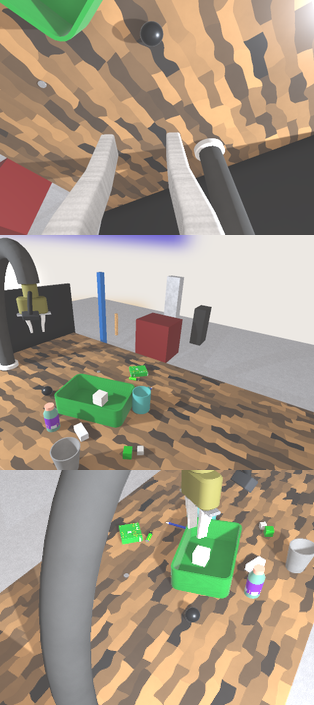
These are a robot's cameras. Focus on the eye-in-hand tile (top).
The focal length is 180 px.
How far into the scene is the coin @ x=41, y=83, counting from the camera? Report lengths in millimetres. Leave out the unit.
409
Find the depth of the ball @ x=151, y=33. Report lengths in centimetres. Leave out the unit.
31
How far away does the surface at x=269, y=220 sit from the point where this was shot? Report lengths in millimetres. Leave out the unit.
461
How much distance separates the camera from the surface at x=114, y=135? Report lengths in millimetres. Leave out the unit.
515
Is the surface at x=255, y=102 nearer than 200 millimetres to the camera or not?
No.
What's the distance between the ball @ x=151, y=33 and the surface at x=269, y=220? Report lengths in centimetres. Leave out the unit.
53
